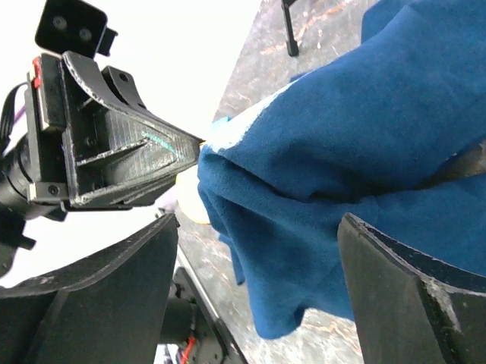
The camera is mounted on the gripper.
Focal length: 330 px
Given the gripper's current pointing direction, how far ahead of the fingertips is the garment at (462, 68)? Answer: 87 millimetres
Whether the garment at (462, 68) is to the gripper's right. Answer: yes
